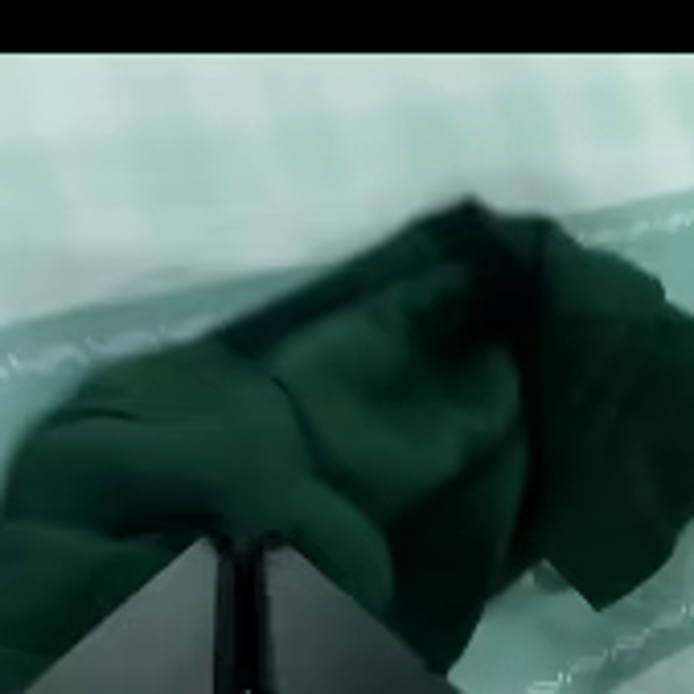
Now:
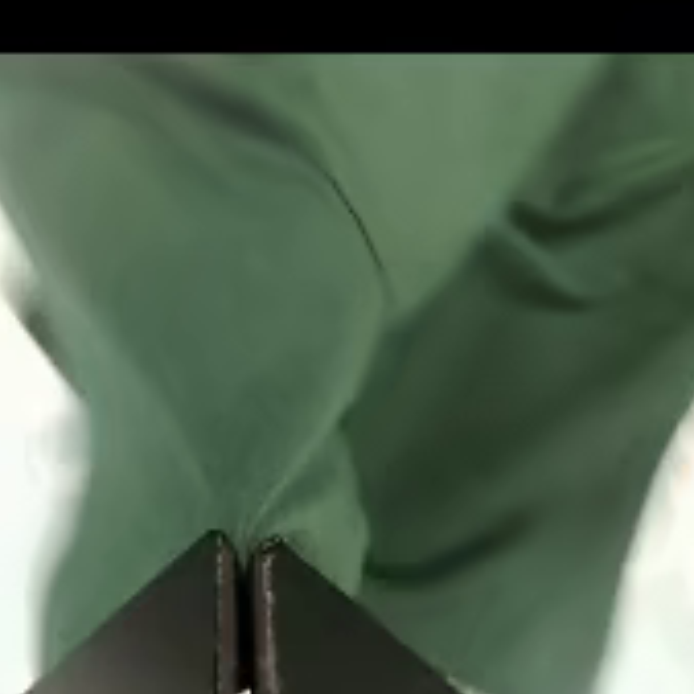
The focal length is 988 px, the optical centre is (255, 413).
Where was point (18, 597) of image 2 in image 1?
out of view
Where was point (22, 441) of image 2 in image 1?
out of view
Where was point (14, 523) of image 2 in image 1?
out of view
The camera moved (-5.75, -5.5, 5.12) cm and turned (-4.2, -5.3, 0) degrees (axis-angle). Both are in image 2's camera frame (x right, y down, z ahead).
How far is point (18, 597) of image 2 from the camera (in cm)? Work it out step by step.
Match in image 1: out of view, so can't triangulate
Depth: about 31.9 cm
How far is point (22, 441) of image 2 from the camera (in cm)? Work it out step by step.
Match in image 1: out of view, so can't triangulate
Depth: about 32.1 cm
